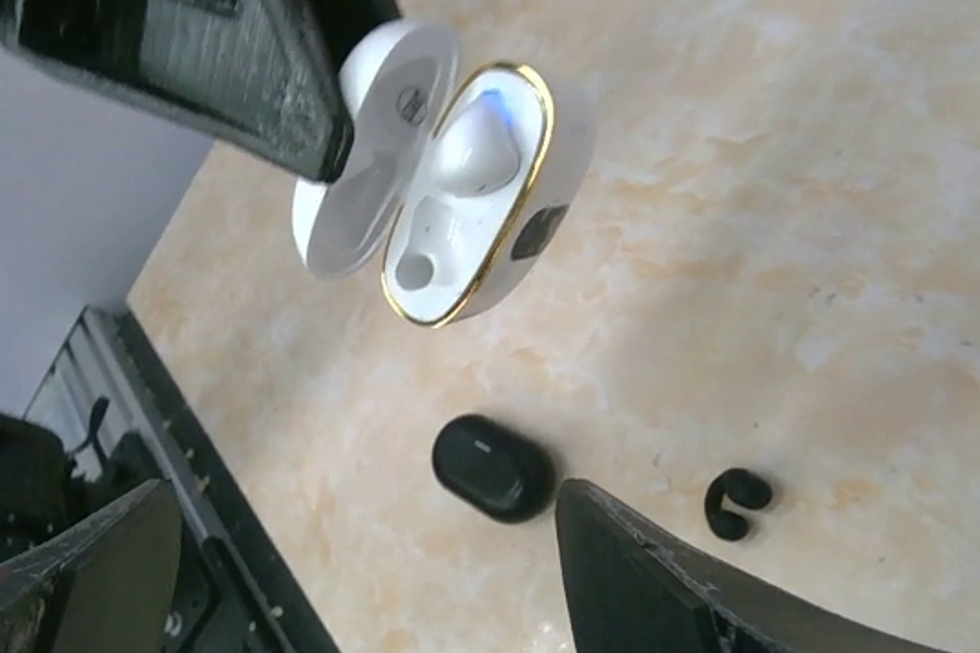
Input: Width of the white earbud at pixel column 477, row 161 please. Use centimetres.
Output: 1.4 cm
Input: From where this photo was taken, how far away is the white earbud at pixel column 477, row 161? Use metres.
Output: 0.137 m
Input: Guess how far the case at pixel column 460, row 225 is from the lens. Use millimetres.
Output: 150 mm
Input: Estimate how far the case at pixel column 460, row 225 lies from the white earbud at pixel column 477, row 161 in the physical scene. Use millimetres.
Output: 15 mm
